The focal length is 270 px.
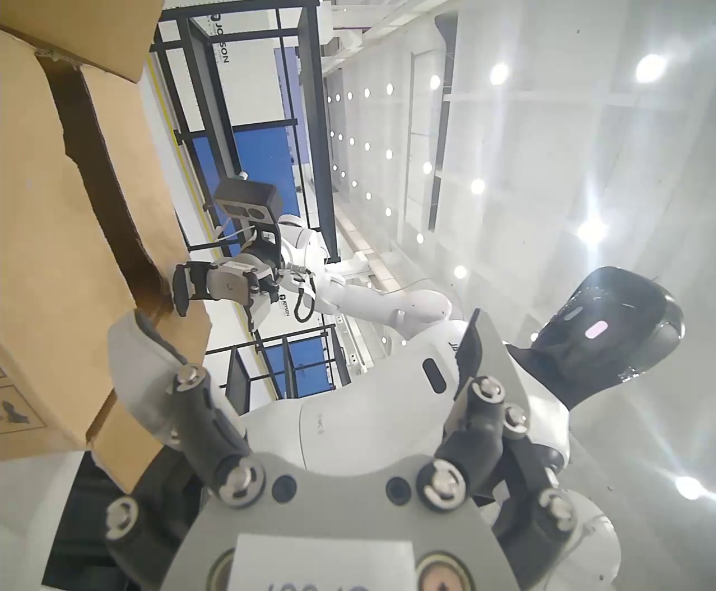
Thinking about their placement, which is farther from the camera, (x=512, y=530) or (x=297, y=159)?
(x=297, y=159)

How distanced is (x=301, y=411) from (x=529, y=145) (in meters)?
5.248

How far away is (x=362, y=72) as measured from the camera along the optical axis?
18.389 feet

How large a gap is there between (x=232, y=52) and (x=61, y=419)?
310.8 cm

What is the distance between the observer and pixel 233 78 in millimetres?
2278

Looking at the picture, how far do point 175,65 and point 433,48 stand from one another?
14.033ft

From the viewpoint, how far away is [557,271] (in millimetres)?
4360

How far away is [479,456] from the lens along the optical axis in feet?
0.214

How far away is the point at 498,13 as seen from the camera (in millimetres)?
3602

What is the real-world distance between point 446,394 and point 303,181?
3.037 metres

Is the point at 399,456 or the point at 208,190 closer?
the point at 399,456

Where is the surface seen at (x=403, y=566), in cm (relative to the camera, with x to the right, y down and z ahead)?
(0.8, 4.7, 4.4)

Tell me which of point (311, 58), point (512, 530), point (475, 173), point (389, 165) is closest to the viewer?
point (512, 530)

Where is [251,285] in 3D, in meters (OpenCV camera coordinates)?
(-0.120, -0.011, 0.294)

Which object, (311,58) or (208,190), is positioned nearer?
(311,58)

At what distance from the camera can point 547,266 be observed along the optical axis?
4.486m

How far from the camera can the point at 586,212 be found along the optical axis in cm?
383.8

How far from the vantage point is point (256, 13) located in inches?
79.78

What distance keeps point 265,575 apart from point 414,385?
1.479 feet

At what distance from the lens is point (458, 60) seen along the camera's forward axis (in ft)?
14.165

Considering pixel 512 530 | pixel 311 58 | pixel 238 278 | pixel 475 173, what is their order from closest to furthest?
pixel 512 530, pixel 238 278, pixel 311 58, pixel 475 173

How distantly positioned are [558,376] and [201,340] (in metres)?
0.599

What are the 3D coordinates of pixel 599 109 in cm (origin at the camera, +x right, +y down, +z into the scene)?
(310.1, -238.0, 333.1)
